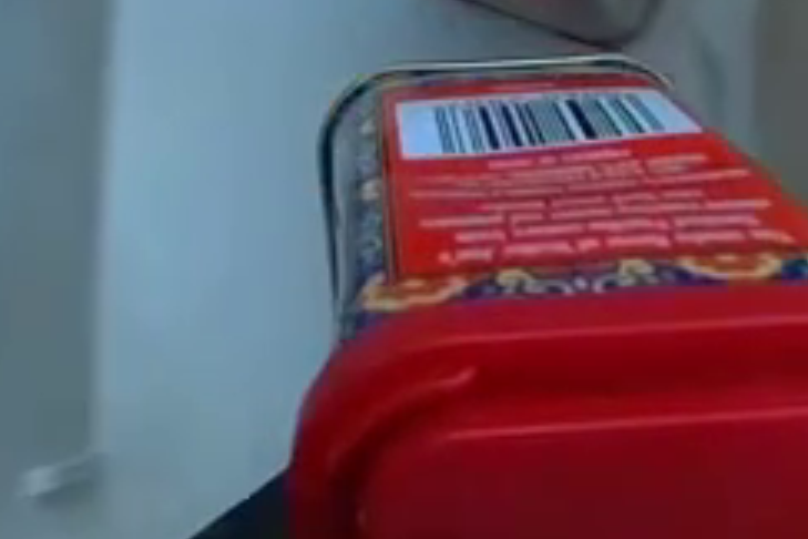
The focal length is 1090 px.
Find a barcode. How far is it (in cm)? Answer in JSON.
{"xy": [467, 128], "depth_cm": 11.4}
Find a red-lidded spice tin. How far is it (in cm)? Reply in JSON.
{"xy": [643, 450], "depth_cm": 6.9}
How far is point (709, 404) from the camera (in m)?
0.07
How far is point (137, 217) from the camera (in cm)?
21.5
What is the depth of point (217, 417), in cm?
21.6
